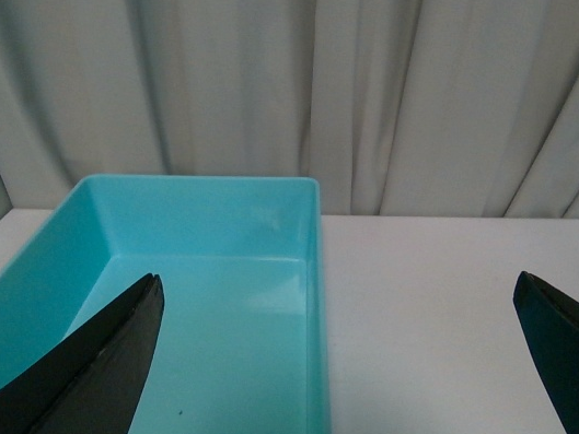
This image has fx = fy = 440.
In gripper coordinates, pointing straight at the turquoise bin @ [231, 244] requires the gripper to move down.
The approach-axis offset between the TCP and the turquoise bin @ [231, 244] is 304 mm.
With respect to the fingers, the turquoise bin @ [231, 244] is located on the left.
